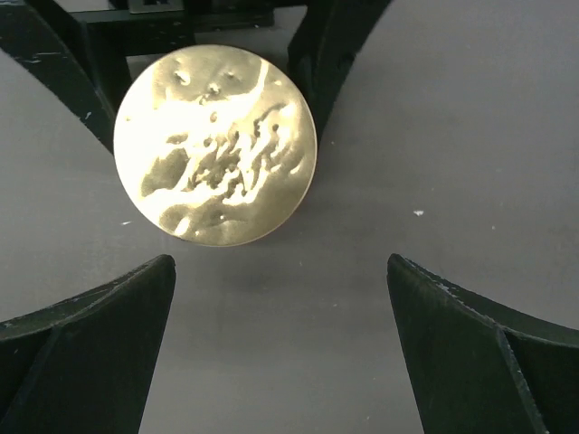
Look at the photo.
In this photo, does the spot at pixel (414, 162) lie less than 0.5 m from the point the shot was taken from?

yes

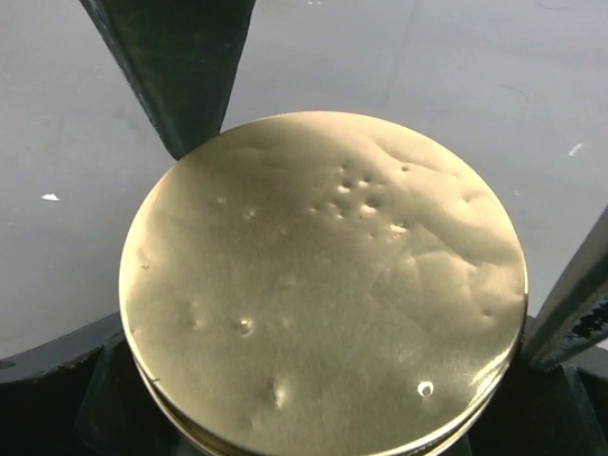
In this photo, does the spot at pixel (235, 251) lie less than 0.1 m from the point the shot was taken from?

yes

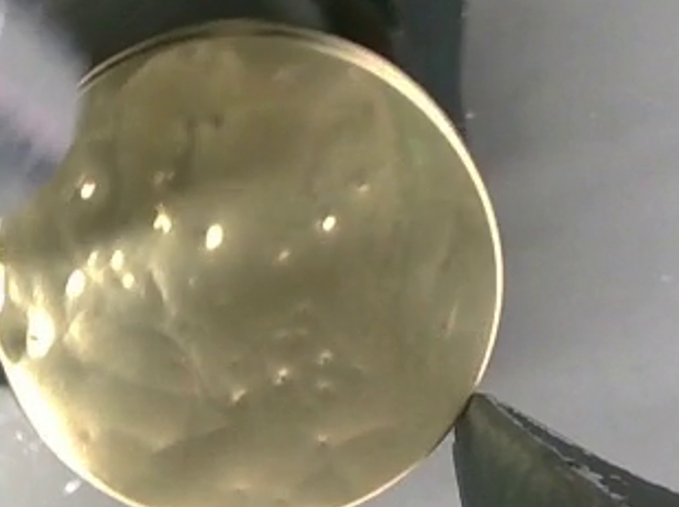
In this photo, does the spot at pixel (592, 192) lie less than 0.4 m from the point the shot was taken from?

yes

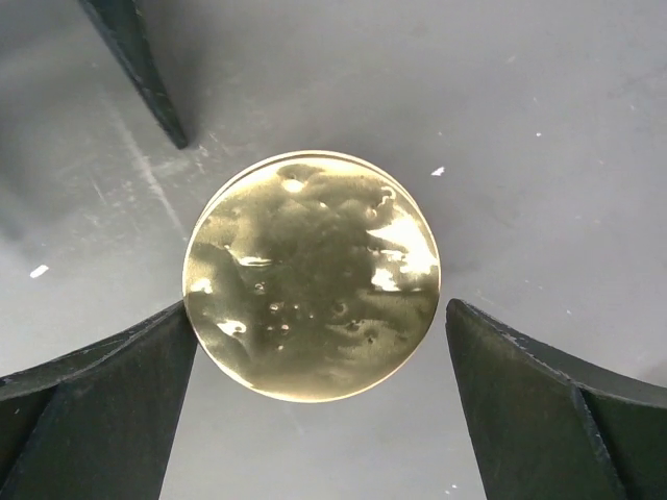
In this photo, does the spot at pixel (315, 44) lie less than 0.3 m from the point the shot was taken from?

yes

